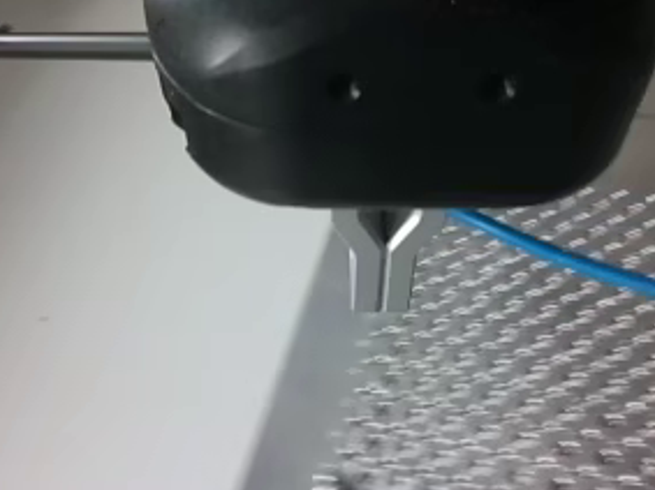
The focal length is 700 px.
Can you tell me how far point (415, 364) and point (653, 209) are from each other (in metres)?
0.175

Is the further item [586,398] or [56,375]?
[56,375]

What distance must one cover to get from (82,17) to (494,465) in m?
0.625

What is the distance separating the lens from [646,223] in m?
0.429

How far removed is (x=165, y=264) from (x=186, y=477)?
164mm

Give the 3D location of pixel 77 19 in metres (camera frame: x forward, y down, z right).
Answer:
(0.751, -0.238, -0.263)

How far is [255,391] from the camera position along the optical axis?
438 millimetres

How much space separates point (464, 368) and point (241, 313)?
156mm

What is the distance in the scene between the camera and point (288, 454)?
0.408 m

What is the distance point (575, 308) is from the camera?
40.9 centimetres

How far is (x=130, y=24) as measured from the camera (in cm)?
71.6

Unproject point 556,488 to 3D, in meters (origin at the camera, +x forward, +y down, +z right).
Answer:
(0.357, 0.125, 0.117)

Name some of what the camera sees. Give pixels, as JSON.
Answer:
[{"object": "cable", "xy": [630, 280]}]

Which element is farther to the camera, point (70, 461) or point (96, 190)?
point (96, 190)

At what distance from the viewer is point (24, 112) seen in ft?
2.229

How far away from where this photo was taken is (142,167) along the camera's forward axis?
0.592 meters

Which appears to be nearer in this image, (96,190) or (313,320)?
(313,320)

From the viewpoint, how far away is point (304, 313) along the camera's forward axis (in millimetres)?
461
